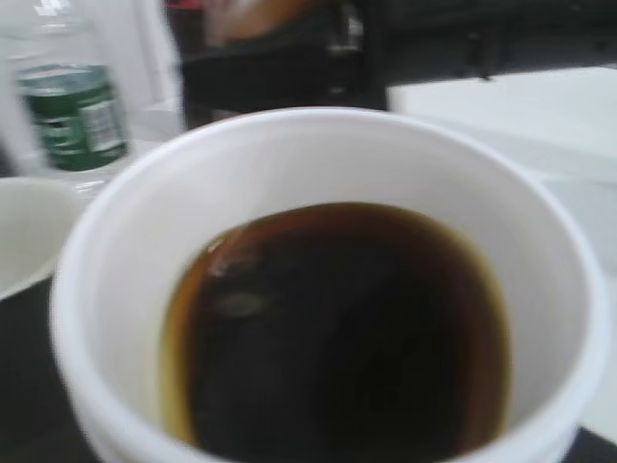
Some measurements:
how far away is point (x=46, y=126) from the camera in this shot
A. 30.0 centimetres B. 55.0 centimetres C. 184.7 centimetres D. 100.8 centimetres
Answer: A. 30.0 centimetres
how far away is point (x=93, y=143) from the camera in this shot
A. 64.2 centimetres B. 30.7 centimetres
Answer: B. 30.7 centimetres
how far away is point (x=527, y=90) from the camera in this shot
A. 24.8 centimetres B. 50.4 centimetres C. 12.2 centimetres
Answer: B. 50.4 centimetres
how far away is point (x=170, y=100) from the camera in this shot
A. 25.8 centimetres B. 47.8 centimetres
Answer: B. 47.8 centimetres
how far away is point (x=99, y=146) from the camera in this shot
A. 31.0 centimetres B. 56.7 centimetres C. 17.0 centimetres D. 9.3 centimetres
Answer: A. 31.0 centimetres
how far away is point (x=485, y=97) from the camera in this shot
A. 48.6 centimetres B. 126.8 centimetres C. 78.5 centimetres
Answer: A. 48.6 centimetres
